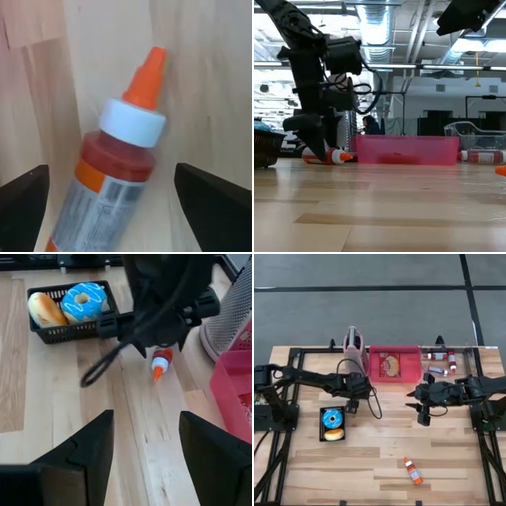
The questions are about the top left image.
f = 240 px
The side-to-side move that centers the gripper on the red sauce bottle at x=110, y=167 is 3 mm left.
